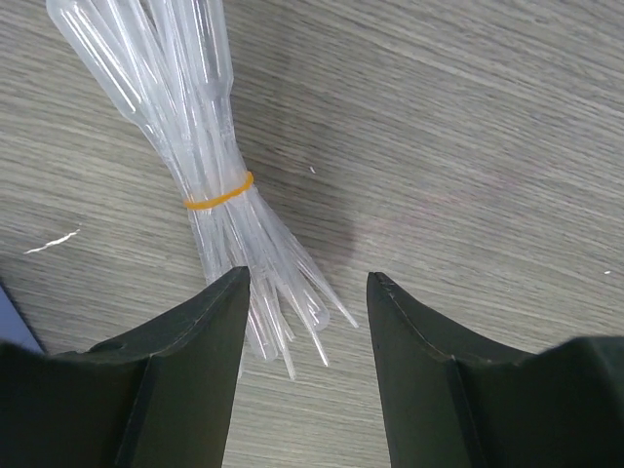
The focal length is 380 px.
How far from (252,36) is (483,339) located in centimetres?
12.5

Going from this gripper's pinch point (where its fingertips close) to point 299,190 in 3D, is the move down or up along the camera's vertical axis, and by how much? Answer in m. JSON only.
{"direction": "up", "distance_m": 0.036}

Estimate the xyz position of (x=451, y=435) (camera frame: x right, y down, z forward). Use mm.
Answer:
(24, 34, 65)

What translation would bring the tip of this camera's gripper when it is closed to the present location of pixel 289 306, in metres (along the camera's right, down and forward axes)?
(-0.008, 0.016, 0.028)

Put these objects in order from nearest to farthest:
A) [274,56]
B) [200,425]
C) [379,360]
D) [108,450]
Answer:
[108,450] < [200,425] < [379,360] < [274,56]

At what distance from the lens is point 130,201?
15.5 cm

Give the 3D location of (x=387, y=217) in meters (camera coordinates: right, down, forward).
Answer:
(0.032, -0.007, 0.167)

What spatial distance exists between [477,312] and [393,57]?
4.94 inches

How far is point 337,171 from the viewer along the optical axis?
6.21 inches

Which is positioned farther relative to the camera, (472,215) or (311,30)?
(472,215)

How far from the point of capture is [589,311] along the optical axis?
0.194 metres

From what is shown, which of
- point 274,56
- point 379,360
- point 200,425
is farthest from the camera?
point 274,56

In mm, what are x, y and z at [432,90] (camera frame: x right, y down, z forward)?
(47, -56, 150)

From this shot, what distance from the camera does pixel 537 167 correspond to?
164mm

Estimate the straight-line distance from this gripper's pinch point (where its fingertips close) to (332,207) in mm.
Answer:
34

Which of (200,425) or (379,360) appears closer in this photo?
(200,425)

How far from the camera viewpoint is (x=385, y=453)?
8.54 inches

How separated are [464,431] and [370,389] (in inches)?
5.82

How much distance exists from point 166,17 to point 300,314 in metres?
0.129

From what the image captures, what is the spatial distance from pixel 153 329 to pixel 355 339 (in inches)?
4.72

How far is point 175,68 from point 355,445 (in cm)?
20.6

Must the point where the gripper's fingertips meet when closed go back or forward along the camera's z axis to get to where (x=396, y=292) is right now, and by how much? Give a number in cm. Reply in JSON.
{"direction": "back", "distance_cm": 3.4}

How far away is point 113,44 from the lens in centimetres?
12.9

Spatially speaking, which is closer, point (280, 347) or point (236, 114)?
point (236, 114)

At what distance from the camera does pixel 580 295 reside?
0.190m

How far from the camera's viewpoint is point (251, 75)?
0.467 ft

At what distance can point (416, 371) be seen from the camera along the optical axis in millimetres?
78
